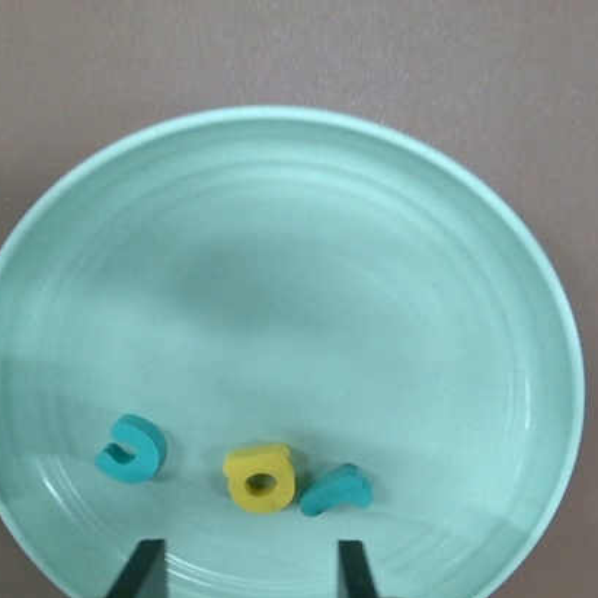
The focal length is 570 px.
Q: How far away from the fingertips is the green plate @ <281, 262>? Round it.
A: approx. 0.10 m
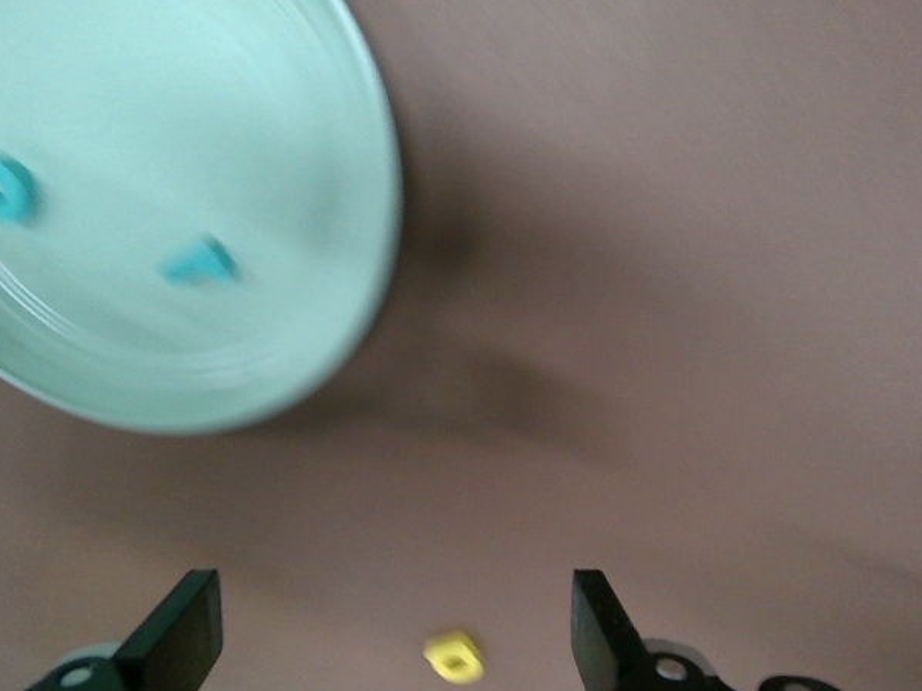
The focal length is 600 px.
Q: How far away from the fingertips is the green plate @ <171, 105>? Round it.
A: approx. 0.18 m
